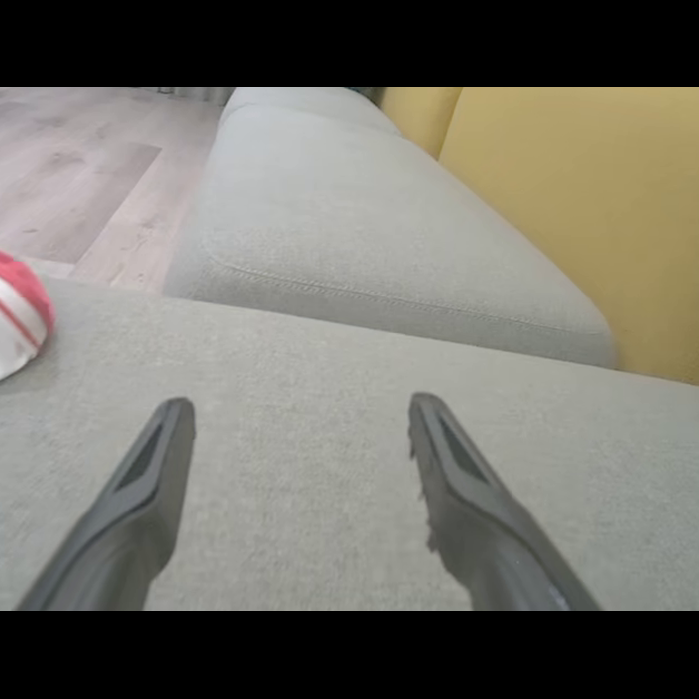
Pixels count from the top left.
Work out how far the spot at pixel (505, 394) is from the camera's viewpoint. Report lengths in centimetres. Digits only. 39.9
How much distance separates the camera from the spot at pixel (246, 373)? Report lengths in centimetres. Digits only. 33.7
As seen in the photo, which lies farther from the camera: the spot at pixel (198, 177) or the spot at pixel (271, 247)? spot at pixel (198, 177)
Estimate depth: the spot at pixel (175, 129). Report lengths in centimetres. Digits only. 258.0
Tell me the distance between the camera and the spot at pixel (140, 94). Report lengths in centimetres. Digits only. 319.0
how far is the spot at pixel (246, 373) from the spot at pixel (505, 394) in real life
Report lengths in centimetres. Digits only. 18.7
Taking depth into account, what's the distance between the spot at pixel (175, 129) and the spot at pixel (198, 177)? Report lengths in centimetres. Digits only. 76.4
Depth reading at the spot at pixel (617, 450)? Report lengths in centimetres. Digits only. 36.6
